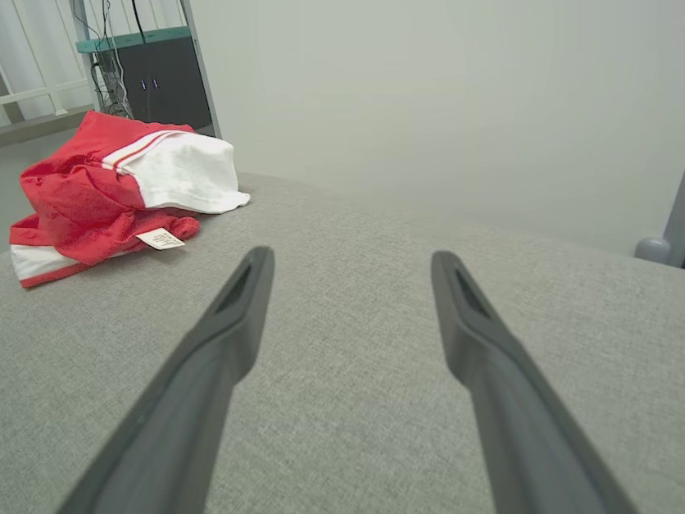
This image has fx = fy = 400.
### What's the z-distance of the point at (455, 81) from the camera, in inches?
23.2

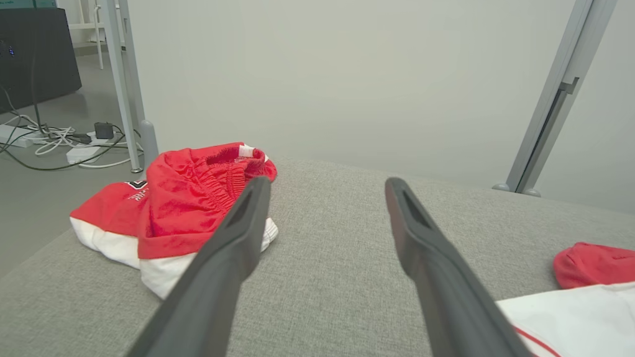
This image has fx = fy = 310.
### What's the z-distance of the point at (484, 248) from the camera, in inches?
11.6

